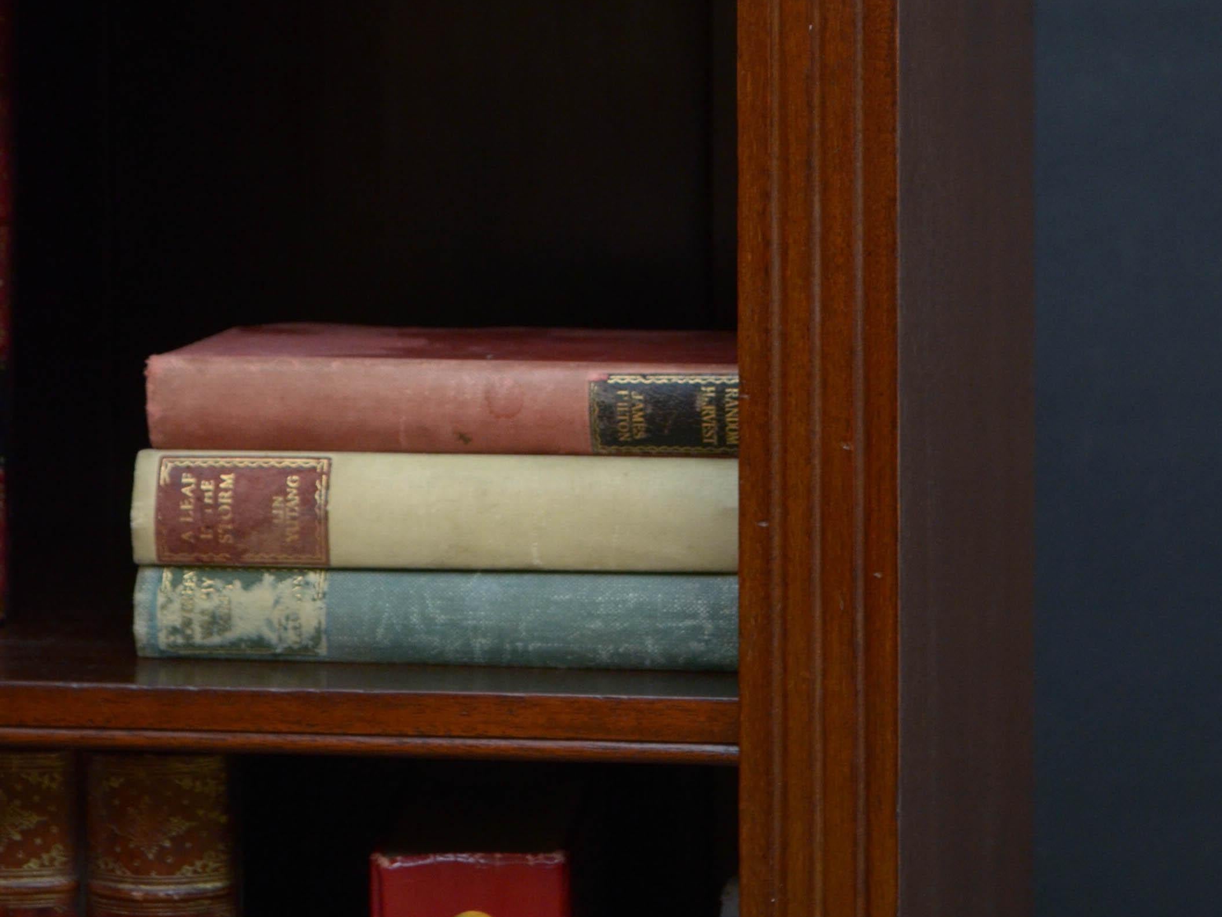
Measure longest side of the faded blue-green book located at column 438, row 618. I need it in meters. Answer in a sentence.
The estimate for the length of the faded blue-green book located at column 438, row 618 is 0.185 metres.
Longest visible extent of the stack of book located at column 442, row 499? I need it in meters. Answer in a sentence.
Measured along its longest side, the stack of book located at column 442, row 499 is about 0.185 metres.
